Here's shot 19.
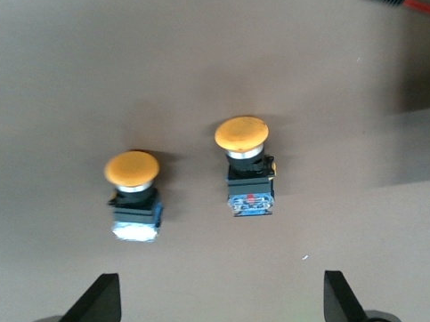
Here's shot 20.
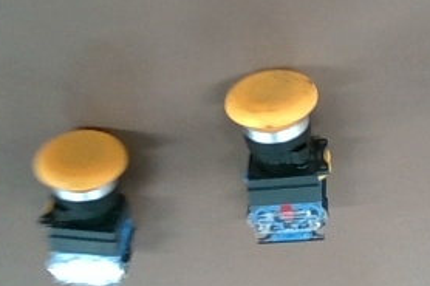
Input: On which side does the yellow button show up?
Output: left
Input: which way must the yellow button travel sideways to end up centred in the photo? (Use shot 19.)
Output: right
